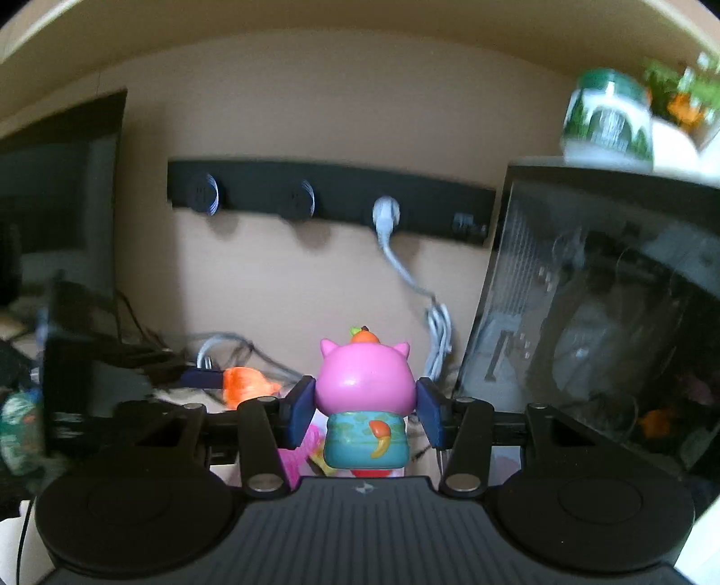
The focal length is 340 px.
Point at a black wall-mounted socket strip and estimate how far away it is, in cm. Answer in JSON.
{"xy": [328, 200], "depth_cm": 42.7}
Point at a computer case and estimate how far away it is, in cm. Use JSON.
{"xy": [598, 324], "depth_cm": 19.6}
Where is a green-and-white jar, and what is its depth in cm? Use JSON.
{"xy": [605, 119], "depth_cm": 15.9}
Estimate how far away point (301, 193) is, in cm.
41.8
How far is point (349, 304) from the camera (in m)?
0.50
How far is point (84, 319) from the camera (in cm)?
41.2
